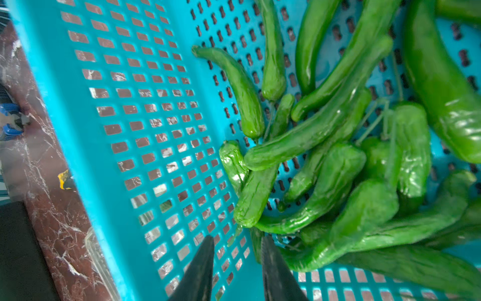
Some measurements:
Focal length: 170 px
Q1. The teal basket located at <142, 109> is on the left or the right of the end effector?
A1. left

Q2. Give me the side offset to the small green pepper located at <244, 90>, measured from the fingertips.
A2. right: 0.5 centimetres

Q3. Please estimate how far the teal basket lies ahead of the gripper tips along its pointing axis.
A3. 5.3 centimetres

Q4. Along the approach axis only, how far from the fingertips to the small green pepper located at <244, 90>?
A4. 7.7 centimetres

